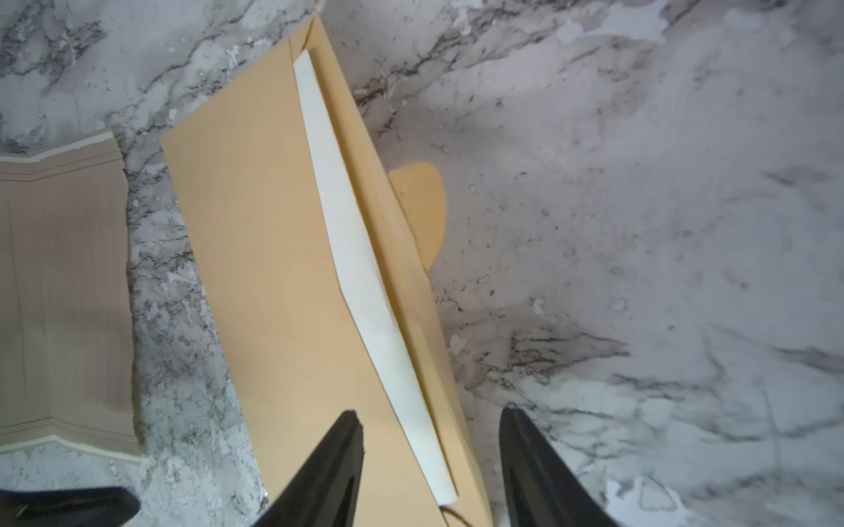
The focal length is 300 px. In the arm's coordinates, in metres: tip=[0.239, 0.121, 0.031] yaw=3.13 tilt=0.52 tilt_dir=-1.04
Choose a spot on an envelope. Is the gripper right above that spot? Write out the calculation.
Envelope: pixel (235, 150)
Going straight down, the gripper lands at: (439, 401)
Error right in the image ≈ -0.102 m
Error up in the image ≈ 0.099 m
Image right, in the arm's axes = (cos(yaw), sin(yaw)) = (cos(3.13), sin(3.13)) = (-1.000, 0.012)
Image up, in the arm's axes = (-sin(yaw), cos(yaw)) = (-0.012, -1.000)
Move = error right × image right + error up × image up = -0.102 × (-1.000, 0.012) + 0.099 × (-0.012, -1.000) = (0.101, -0.100) m
New position = tip + move = (0.239, 0.121) + (0.101, -0.100) = (0.340, 0.021) m
Length of the move = √(0.101² + (-0.100)²) = 0.142 m
Lined up (within 0.02 m)? 0.142 ≥ 0.02, so no
